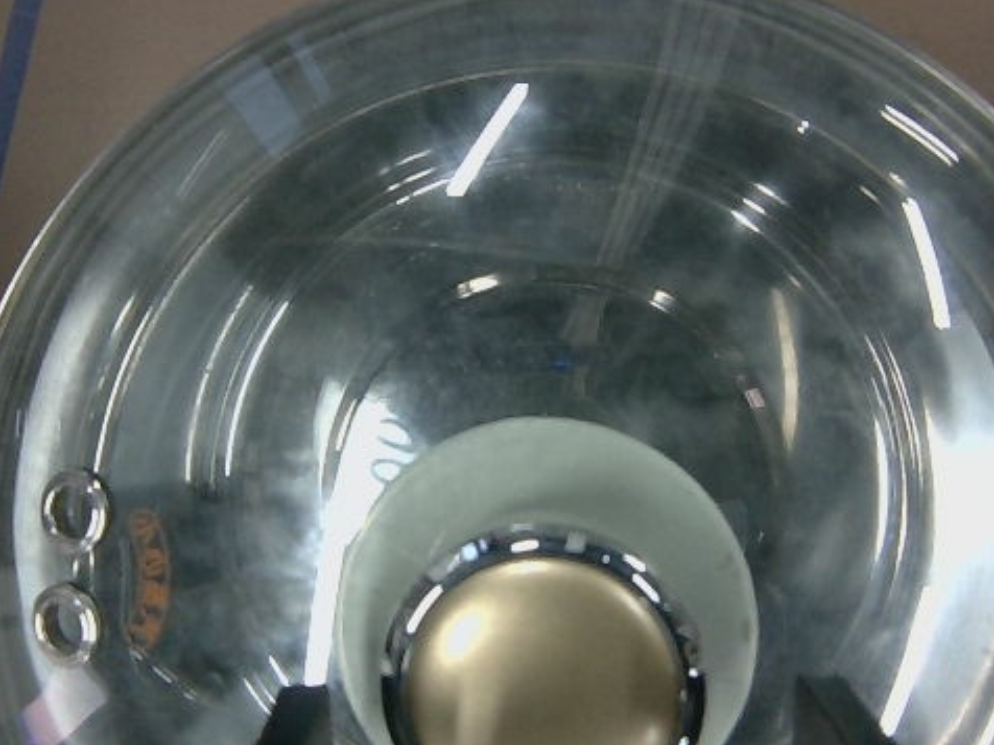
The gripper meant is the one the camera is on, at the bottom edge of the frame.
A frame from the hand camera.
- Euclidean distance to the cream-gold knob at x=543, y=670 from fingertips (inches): 1.3
